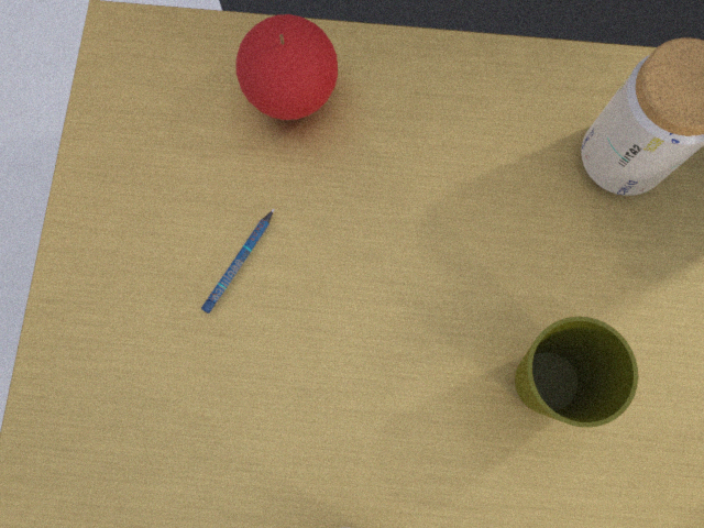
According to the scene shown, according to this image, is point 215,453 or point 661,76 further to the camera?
point 215,453

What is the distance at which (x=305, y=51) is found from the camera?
0.53 metres

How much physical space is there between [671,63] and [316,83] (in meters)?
0.24

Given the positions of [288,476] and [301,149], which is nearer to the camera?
[288,476]

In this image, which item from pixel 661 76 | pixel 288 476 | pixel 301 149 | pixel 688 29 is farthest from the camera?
pixel 688 29

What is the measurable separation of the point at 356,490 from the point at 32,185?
118.8 centimetres

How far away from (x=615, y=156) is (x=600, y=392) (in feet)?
0.55

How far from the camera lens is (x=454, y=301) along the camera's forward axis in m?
0.56

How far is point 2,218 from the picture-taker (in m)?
1.45

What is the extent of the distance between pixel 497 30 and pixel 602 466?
780 mm

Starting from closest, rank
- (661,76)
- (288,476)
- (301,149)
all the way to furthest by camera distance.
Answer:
(661,76)
(288,476)
(301,149)

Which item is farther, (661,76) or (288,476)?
(288,476)

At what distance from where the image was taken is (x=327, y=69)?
0.54 metres

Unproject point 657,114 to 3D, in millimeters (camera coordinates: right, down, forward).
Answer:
(193, -94, 459)

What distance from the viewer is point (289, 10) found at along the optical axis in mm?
1123

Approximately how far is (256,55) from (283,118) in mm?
53

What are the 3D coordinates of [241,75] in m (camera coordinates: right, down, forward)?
(-0.083, -0.141, 0.545)

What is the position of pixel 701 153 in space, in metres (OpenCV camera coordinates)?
(0.281, -0.089, 0.585)

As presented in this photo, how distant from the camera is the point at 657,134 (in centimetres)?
47.2

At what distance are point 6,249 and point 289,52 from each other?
3.666 ft

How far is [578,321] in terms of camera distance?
46.7 centimetres

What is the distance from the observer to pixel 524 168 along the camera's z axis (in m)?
0.58

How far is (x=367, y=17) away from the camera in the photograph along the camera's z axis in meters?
1.12
